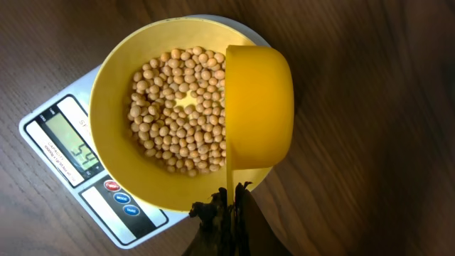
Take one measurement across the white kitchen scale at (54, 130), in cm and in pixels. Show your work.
Physical size ≈ 15.3 cm
Edges: (56, 94), (144, 241)
Size in pixels = √((144 - 56)² + (241 - 94)²) = 171 px
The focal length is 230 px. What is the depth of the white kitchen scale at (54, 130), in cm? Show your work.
Distance = focal length × physical size / size in pixels = 230 × 15.3 / 171 = 20.6 cm
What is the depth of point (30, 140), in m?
0.196
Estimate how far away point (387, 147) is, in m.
0.252
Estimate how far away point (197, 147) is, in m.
0.179
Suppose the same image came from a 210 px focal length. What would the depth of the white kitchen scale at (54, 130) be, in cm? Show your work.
Distance = focal length × physical size / size in pixels = 210 × 15.3 / 171 = 18.8 cm
